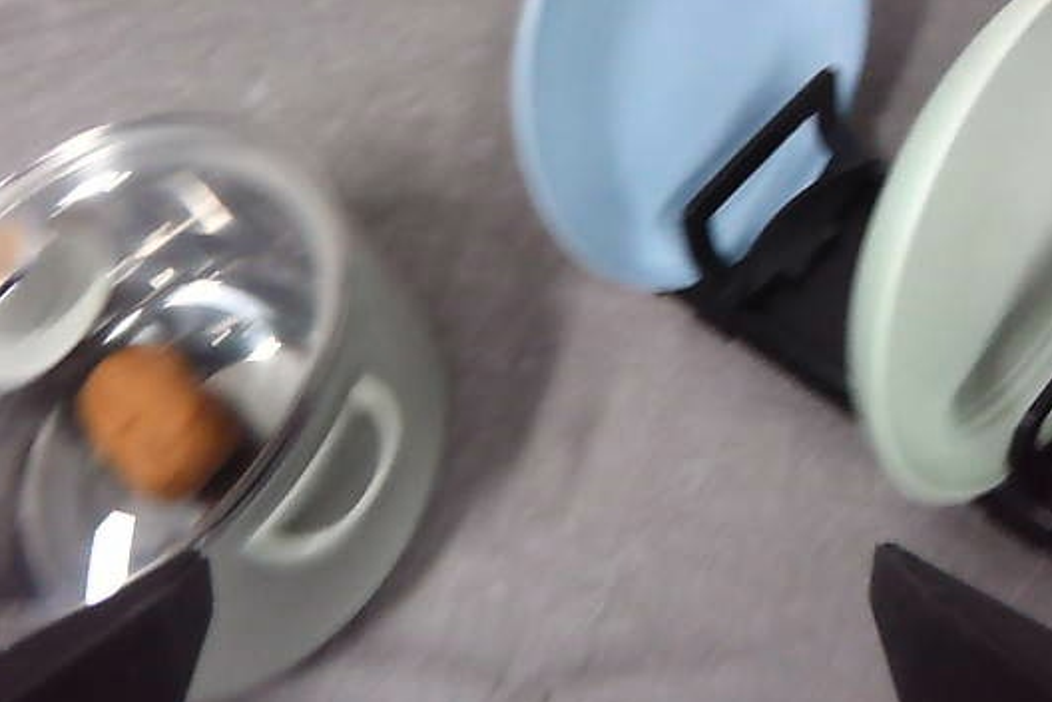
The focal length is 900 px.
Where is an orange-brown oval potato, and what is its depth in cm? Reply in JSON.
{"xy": [146, 411], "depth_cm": 40.5}
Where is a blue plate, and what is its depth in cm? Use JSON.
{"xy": [686, 4], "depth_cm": 41.2}
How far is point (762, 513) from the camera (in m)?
0.409
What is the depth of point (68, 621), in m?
0.100
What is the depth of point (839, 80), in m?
0.447
